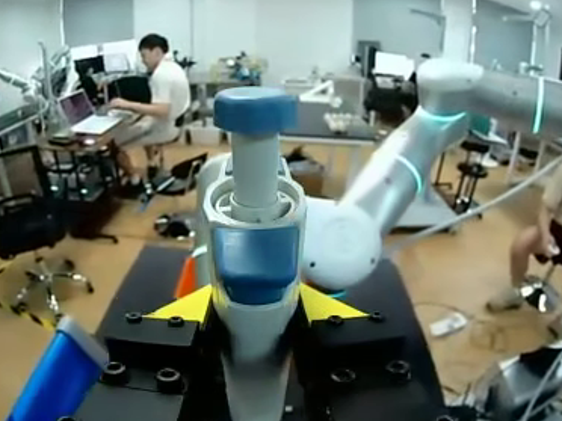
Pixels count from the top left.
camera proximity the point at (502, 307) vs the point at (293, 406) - The point at (293, 406).
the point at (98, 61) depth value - 458 cm.
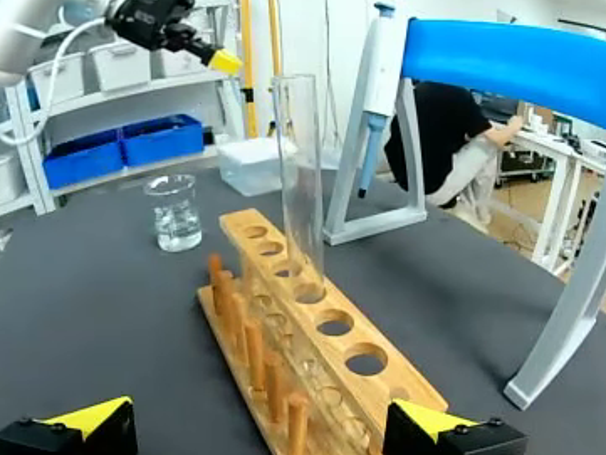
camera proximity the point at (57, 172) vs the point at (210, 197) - The point at (210, 197).
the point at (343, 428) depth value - 20 cm.
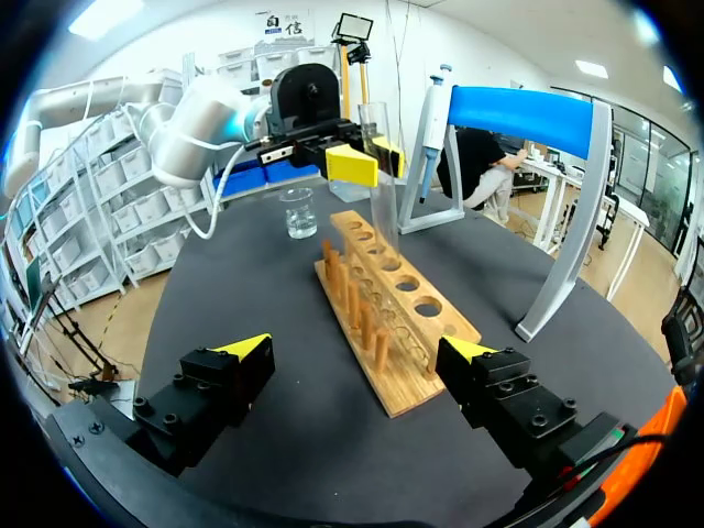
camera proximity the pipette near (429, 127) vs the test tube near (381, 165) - The test tube.
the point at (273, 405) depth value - 18 cm.
